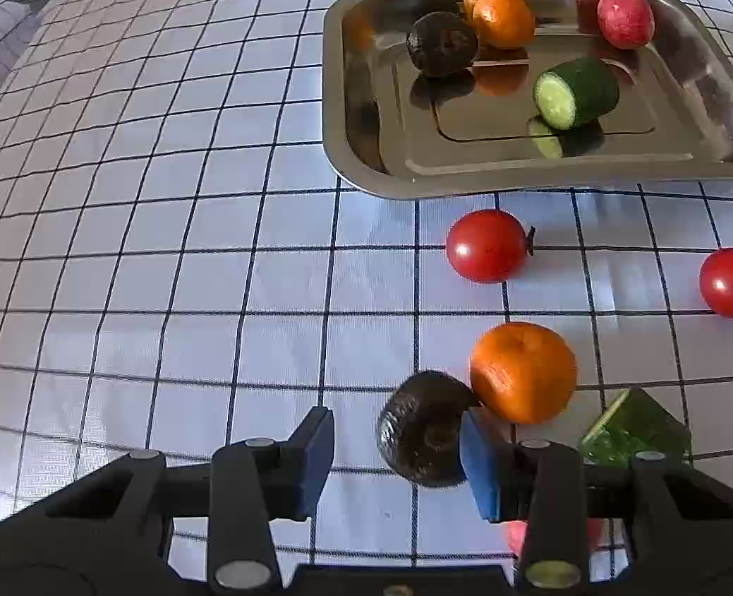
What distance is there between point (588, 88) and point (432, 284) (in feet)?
0.45

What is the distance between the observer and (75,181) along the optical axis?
307 millimetres

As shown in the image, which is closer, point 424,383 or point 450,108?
point 424,383

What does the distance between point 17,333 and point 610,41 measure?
419 millimetres

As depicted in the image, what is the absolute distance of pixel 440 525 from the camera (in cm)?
19.8

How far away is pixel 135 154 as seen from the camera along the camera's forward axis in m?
0.31

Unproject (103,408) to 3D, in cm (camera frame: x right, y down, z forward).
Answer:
(-13.2, 5.5, 23.6)

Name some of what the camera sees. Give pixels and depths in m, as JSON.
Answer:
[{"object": "cucumber chunk", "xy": [635, 437], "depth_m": 0.172}, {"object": "steel tray", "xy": [536, 179], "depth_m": 0.226}, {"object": "dark avocado", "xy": [440, 43], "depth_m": 0.286}, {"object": "pinkish-red round fruit", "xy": [626, 20], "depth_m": 0.279}]

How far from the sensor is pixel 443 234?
10.10 inches

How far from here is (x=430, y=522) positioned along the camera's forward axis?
0.20 m

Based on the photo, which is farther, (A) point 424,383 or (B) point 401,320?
(B) point 401,320

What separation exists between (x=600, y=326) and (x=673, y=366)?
0.135 feet

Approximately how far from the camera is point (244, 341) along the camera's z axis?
244mm

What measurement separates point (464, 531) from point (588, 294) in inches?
4.82

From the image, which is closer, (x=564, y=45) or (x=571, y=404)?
(x=571, y=404)

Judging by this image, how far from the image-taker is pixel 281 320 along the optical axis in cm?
24.6

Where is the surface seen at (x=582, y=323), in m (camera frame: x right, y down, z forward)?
(0.099, 0.012, 0.228)

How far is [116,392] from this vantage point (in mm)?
239
